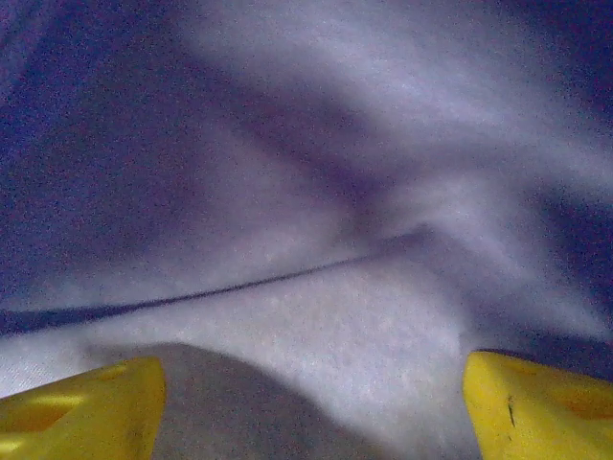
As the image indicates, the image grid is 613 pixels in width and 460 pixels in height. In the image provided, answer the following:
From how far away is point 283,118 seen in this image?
143 millimetres

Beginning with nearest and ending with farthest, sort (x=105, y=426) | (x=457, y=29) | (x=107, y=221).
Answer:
(x=105, y=426) < (x=107, y=221) < (x=457, y=29)

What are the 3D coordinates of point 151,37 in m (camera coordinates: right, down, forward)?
(-0.068, -0.083, 0.160)

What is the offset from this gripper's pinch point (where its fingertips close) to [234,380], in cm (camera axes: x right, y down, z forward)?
(-2.3, 0.8, 1.3)

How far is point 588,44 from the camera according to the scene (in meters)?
0.158

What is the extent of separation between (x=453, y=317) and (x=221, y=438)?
0.247ft

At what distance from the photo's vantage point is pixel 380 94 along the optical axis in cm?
14.8

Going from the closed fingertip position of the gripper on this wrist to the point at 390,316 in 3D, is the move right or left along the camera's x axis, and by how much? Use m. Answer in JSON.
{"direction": "right", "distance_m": 0.023}

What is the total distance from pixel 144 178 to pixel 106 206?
1.6 centimetres

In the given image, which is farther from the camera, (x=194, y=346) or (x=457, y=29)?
(x=457, y=29)

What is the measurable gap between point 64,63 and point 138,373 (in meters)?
0.139

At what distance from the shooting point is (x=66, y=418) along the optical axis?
64 mm

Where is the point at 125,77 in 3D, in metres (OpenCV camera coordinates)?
(-0.075, -0.062, 0.151)

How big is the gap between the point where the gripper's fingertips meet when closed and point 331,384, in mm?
16

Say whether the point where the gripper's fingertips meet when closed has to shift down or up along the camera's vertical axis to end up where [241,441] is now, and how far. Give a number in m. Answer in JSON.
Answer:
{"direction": "down", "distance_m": 0.022}

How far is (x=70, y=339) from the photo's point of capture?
0.111 metres

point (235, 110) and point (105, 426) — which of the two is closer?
point (105, 426)

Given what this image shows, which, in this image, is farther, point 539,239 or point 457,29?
point 457,29

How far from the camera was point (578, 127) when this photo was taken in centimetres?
14.2

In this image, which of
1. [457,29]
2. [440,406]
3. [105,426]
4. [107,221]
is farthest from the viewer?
[457,29]

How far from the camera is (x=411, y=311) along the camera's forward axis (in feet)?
0.376

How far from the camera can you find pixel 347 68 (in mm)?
153

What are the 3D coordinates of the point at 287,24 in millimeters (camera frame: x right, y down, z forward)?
(-9, -90, 163)

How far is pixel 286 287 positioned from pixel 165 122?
8.0 cm

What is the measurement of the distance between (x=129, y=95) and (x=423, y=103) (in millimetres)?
116

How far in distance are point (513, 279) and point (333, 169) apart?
7.0cm

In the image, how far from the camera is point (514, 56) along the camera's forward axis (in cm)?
15.6
